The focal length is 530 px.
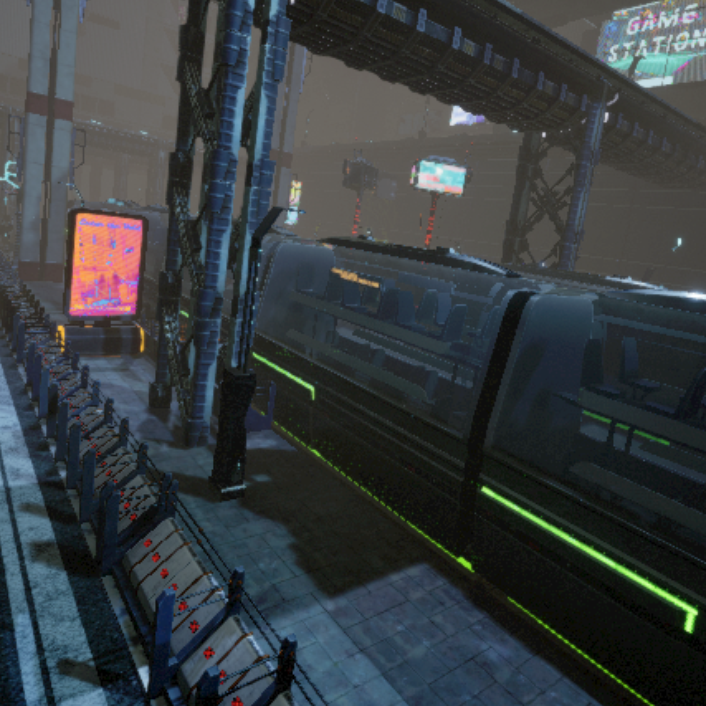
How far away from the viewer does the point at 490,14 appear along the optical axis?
14.4 m

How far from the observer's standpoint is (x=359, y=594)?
8420 millimetres

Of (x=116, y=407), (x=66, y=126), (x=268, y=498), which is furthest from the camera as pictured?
(x=66, y=126)

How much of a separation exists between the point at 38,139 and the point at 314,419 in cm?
2555

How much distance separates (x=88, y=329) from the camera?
1784cm

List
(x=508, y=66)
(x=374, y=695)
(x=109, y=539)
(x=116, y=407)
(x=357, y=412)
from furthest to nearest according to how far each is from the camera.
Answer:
1. (x=508, y=66)
2. (x=116, y=407)
3. (x=357, y=412)
4. (x=109, y=539)
5. (x=374, y=695)

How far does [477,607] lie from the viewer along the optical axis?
8495 millimetres

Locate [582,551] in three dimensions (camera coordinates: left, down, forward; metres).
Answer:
(-3.20, 2.73, 7.60)

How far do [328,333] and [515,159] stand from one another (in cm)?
2727

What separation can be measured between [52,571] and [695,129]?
28.4 meters

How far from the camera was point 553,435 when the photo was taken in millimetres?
9848

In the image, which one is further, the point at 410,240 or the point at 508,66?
the point at 410,240

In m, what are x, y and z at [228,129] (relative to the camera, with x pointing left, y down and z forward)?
(2.61, -4.72, 10.80)

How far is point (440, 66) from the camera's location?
14112 millimetres

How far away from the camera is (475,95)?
1618 cm

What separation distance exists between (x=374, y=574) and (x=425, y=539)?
3106 millimetres

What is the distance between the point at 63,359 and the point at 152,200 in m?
47.8

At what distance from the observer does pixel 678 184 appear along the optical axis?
85.9ft

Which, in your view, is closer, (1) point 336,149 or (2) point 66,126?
(2) point 66,126

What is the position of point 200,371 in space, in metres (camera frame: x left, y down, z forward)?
(3.41, 0.36, 11.97)

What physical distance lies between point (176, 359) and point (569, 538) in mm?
9358

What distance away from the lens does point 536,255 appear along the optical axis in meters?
35.1

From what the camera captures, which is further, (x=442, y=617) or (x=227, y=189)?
(x=227, y=189)
